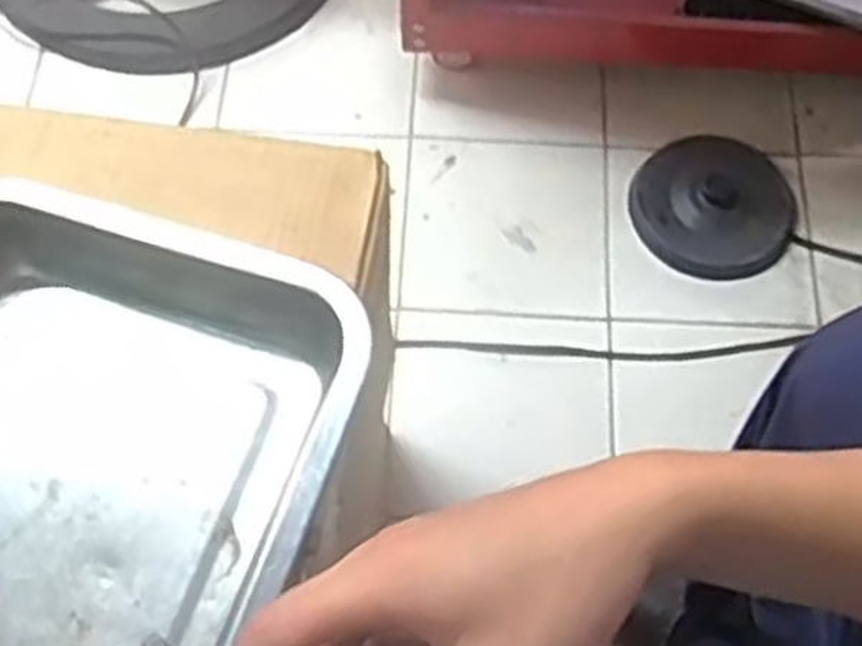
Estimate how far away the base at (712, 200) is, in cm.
108.5
